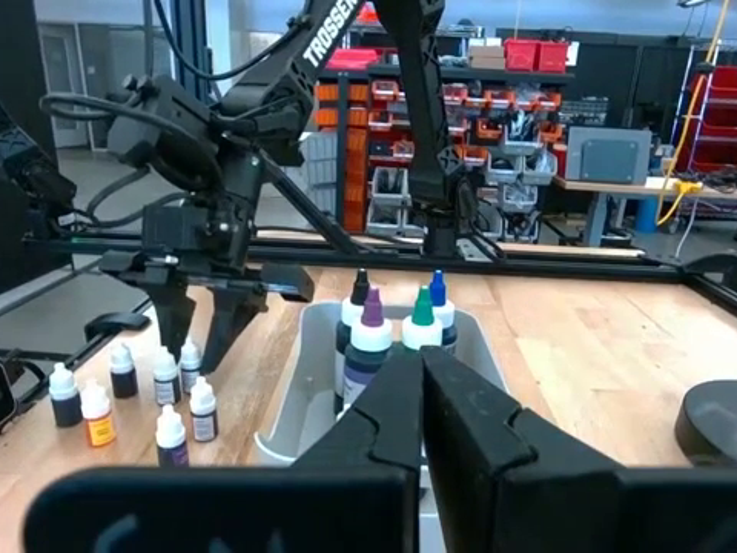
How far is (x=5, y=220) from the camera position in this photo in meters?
2.546

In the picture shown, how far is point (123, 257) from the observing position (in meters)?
0.429

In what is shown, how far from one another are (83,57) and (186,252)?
493.5cm

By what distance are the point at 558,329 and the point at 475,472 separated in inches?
21.27

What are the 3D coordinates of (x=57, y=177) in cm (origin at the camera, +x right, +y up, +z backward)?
(-47.2, 15.0, -75.3)

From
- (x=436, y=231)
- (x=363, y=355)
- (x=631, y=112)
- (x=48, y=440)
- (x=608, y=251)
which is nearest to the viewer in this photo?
(x=363, y=355)

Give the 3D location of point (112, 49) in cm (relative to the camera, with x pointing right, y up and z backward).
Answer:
(-223.2, 197.7, -433.2)

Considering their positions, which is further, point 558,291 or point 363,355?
point 558,291

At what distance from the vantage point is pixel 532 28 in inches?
166.05

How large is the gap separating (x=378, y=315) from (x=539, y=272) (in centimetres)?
48.5

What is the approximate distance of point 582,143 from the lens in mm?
2178

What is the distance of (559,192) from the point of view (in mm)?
2476

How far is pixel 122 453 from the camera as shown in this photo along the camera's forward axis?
346 mm

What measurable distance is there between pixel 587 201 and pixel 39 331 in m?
2.806

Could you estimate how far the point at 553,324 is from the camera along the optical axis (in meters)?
0.581

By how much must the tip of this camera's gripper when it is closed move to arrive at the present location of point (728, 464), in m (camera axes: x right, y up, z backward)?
(0.228, -0.106, -0.216)

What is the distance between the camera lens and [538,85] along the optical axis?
2.152 meters

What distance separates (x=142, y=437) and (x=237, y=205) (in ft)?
0.658

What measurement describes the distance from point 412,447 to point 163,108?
1.291ft

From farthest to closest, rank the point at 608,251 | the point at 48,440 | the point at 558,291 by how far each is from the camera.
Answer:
1. the point at 608,251
2. the point at 558,291
3. the point at 48,440

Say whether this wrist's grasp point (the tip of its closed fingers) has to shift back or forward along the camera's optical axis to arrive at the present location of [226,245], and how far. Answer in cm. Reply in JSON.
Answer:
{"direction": "forward", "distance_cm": 30.2}

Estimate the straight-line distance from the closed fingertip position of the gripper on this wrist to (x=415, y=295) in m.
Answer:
0.542

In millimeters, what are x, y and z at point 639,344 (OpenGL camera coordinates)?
(295, -74, -536)

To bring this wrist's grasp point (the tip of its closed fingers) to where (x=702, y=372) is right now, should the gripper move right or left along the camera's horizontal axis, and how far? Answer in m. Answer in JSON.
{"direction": "right", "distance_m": 0.318}

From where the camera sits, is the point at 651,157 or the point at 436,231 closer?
the point at 436,231

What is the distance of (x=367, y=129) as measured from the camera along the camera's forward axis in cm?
238.9
